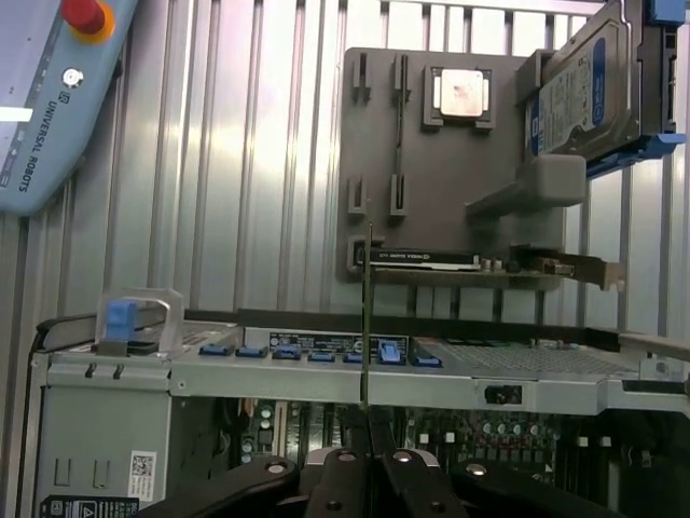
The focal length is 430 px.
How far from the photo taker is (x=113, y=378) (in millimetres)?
215

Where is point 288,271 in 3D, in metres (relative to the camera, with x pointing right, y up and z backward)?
(-0.051, -0.007, -0.387)

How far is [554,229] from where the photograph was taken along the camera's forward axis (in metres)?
0.39

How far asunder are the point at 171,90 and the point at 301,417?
318mm

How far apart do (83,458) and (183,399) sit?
5.5 centimetres

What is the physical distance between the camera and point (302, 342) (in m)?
0.37

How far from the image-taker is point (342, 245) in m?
0.39

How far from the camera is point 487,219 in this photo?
1.263ft

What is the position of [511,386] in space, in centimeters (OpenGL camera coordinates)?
(8.8, -6.4, -22.1)

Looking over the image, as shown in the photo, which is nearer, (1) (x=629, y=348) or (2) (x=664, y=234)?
(1) (x=629, y=348)

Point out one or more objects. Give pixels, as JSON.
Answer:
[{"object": "red button", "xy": [82, 14]}]

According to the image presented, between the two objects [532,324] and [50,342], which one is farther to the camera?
[532,324]

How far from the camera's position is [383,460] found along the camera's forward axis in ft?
0.36

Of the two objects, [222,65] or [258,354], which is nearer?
[258,354]

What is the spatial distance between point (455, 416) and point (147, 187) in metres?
0.34

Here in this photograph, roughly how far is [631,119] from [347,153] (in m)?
0.22

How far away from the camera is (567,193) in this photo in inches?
9.85

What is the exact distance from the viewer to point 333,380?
0.22 metres
